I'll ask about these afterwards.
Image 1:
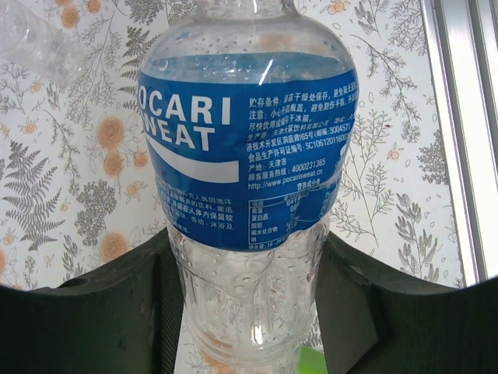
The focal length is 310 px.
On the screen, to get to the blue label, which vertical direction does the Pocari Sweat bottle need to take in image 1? down
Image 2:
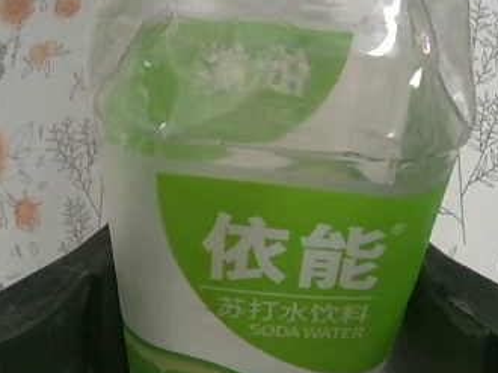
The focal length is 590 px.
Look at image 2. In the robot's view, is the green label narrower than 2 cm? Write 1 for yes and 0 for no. 0
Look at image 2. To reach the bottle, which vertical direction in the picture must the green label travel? up
